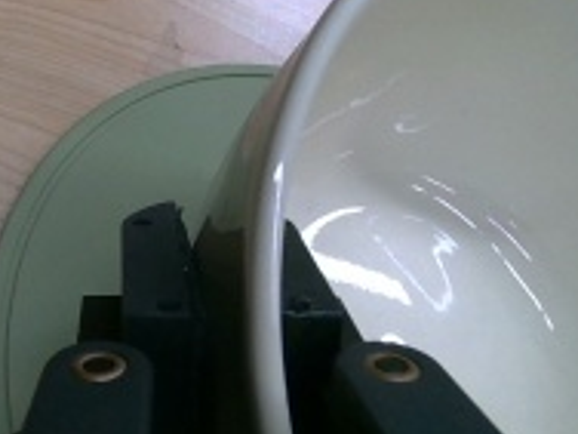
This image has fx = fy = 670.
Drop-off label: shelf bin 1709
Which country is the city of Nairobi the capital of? Nairobi is the capital of Kenya.
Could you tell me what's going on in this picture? A dark two-fingered gripper is positioned with its jaws on either side of the rim of a shiny, pale bowl. Beside and beneath it is a flat round green item, and a light wood-look surface shows in the corner.
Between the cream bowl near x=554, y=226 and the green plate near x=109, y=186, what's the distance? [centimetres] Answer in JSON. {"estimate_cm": 11.6}
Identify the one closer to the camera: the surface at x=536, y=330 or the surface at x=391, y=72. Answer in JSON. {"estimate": "surface at x=391, y=72"}
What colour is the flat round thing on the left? Muted green
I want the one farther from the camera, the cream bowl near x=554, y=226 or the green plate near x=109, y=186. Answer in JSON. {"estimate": "cream bowl"}
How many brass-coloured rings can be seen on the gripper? Two
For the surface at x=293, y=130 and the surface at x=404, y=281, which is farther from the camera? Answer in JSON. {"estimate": "surface at x=404, y=281"}
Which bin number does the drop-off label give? Bin 1709
